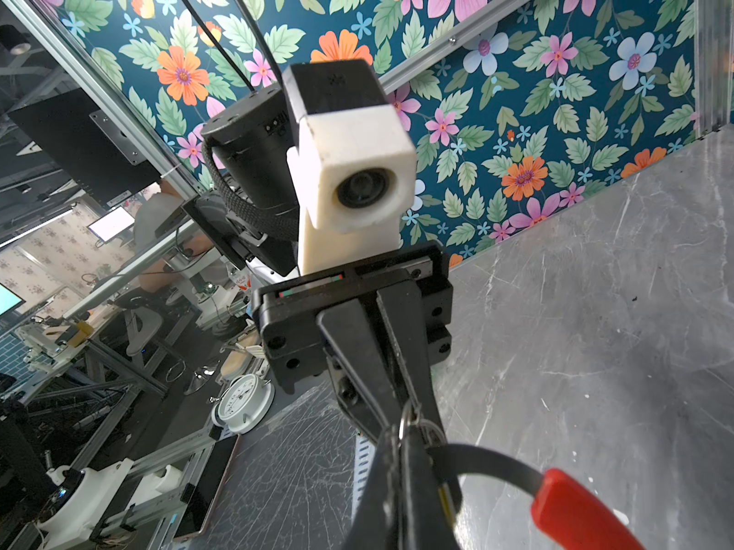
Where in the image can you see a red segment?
(570, 504)

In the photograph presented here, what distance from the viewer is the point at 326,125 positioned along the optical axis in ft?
0.31

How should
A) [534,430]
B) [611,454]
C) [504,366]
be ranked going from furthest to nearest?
[504,366]
[534,430]
[611,454]

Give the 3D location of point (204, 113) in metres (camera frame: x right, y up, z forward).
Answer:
(-0.312, 0.297, 0.632)

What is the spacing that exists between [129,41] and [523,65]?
0.72 meters

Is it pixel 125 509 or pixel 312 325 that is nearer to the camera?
pixel 312 325

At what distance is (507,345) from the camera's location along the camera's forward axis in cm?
48.9

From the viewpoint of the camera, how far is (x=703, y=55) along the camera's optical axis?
0.52 m

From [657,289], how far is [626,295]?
3.8 cm

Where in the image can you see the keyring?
[407, 423]

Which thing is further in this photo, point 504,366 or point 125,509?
point 125,509

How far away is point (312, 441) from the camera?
0.58m

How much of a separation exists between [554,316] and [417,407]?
0.46 metres

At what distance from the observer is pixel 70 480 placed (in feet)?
2.57

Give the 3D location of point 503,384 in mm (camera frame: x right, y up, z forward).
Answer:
(207, -153, 448)

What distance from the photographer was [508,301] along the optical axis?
0.55 metres

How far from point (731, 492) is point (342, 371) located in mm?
386

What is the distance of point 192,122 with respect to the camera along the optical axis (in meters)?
0.64

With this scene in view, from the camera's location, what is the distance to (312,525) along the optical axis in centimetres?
47.1
